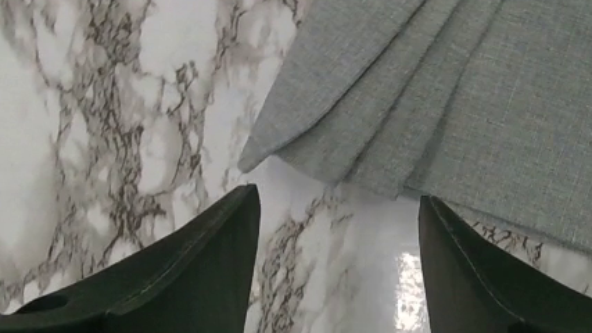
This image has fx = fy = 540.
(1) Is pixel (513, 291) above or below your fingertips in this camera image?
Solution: below
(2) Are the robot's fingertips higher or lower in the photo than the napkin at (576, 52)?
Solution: lower
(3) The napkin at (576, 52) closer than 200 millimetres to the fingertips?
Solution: yes
